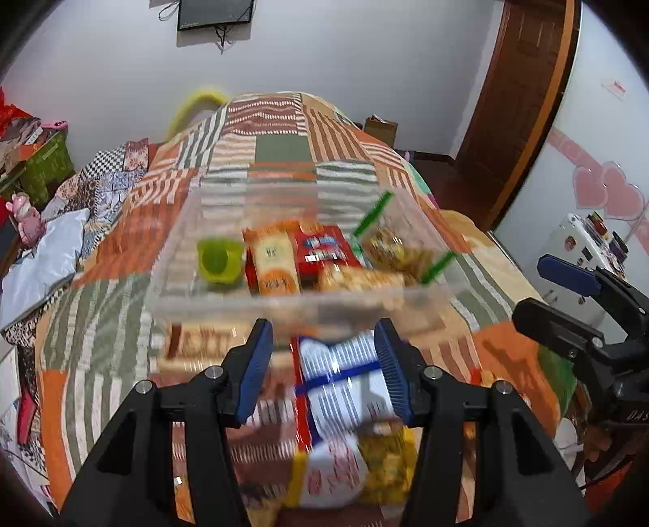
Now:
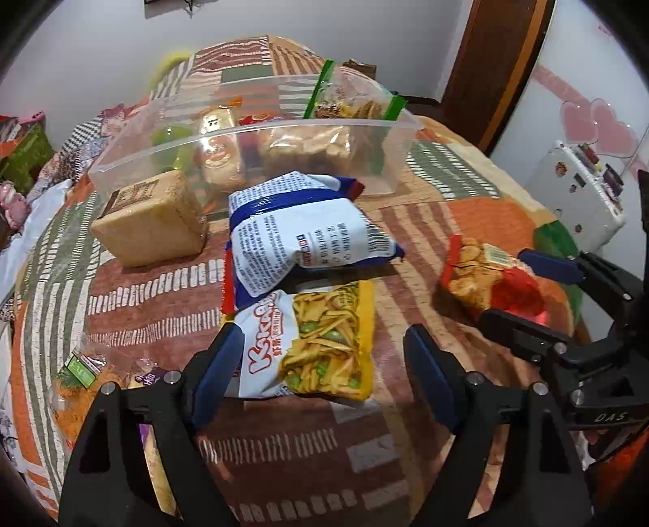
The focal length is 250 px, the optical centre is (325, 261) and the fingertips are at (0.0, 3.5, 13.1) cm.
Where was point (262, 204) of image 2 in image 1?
[336, 373]
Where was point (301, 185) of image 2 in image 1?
[368, 353]
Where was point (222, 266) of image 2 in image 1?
[291, 407]
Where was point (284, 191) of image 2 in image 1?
[355, 361]
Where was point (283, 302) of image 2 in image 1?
[350, 441]
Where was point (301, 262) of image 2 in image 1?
[368, 420]
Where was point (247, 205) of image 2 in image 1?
[323, 371]
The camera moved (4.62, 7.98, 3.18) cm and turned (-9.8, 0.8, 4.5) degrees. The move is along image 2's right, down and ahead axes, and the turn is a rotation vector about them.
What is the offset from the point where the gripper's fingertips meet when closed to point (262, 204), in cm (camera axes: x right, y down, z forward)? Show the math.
Match in image 1: (336, 373)
Lens distortion: too large to triangulate
Depth ≈ 13.4 cm
Right of the camera ≈ -3.5 cm
Down from the camera ≈ -3.2 cm
From the fingertips = (right, down, depth) - fingertips = (-3.5, -3.2, 13.4) - (0.0, 3.5, 13.1) = (-3.5, -6.7, 0.3) cm
Between the fingers? no
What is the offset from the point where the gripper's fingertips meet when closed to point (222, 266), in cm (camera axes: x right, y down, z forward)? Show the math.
Match in image 1: (291, 407)
Lens distortion: too large to triangulate
Depth ≈ 15.3 cm
Right of the camera ≈ -6.7 cm
Down from the camera ≈ 0.3 cm
From the fingertips = (right, down, depth) - fingertips = (-6.7, 0.3, 15.3) - (0.0, 3.5, 13.1) = (-6.7, -3.2, 2.2) cm
Between the fingers? no
